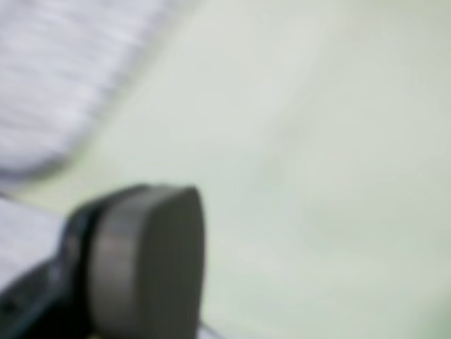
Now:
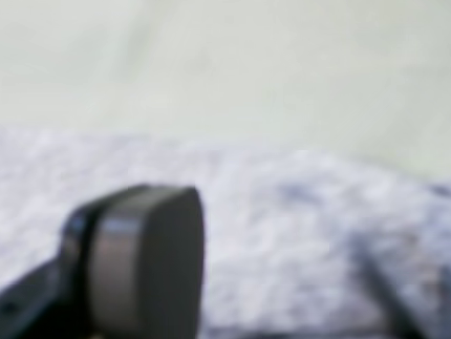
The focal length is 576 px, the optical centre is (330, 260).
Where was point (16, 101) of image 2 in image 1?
hidden
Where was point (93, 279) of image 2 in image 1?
on the gripper
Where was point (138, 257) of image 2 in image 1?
on the gripper
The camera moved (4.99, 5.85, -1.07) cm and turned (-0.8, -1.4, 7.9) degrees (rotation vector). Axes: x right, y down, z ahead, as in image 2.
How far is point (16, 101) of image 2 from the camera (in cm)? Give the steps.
Match in image 1: hidden, so can't triangulate
Estimated depth ~ 24.5 cm
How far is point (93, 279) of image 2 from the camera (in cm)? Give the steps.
Match in image 1: it moves with the camera, so can't triangulate
Estimated depth ~ 8.0 cm
